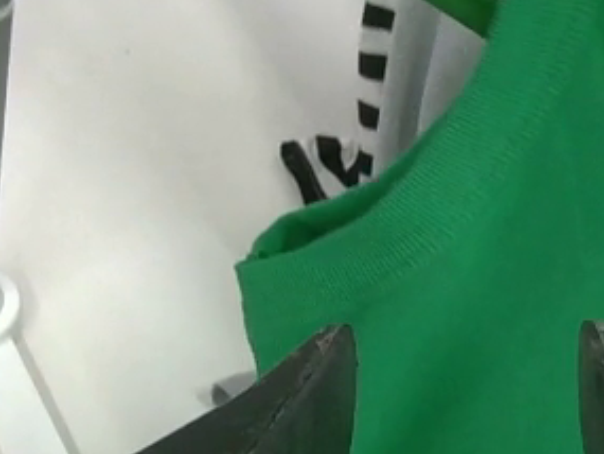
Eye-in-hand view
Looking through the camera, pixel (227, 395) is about 52.4 centimetres away.
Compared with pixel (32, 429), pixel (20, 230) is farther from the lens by 9.0 centimetres.
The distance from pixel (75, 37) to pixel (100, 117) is 8.1 centimetres.
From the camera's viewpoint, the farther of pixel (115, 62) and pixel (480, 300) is pixel (115, 62).
